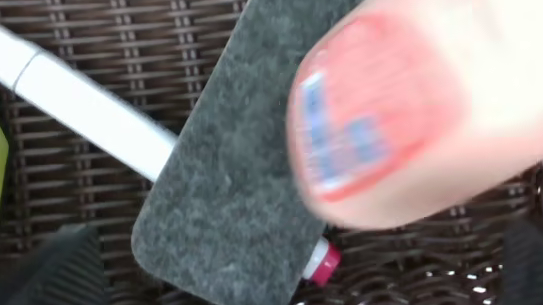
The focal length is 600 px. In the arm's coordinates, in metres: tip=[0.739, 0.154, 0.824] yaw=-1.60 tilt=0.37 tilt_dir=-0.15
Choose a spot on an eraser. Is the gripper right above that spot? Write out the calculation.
Eraser: at (251, 139)
Going straight down, the gripper lands at: (287, 189)
Gap right in the image ≈ -0.010 m
Gap up in the image ≈ 0.015 m
Image right, in the arm's axes = (cos(yaw), sin(yaw)) = (cos(-1.60), sin(-1.60)) = (-0.029, -1.000)
Image up, in the arm's axes = (-sin(yaw), cos(yaw)) = (1.000, -0.029)
Move = gap right * image right + gap up * image up = -0.010 * (-0.029, -1.000) + 0.015 * (1.000, -0.029) = (0.015, 0.010) m
Goal = tip + move = (0.739, 0.154) + (0.015, 0.010) = (0.754, 0.164) m
Length of the move = sqrt(0.015^2 + 0.010^2) = 0.018 m
Lined up (within 0.02 m)? 0.018 < 0.02, so yes
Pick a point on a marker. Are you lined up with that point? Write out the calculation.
Marker: at (81, 100)
Going straight down, the gripper lands at: (287, 189)
Gap right in the image ≈ -0.064 m
Gap up in the image ≈ 0.026 m
Image right, in the arm's axes = (cos(yaw), sin(yaw)) = (cos(-1.60), sin(-1.60)) = (-0.029, -1.000)
Image up, in the arm's axes = (-sin(yaw), cos(yaw)) = (1.000, -0.029)
Move = gap right * image right + gap up * image up = -0.064 * (-0.029, -1.000) + 0.026 * (1.000, -0.029) = (0.028, 0.063) m
Goal = tip + move = (0.739, 0.154) + (0.028, 0.063) = (0.767, 0.217) m
Length of the move = sqrt(0.028^2 + 0.063^2) = 0.069 m
Lined up (within 0.02 m)? 0.069 >= 0.02, so no
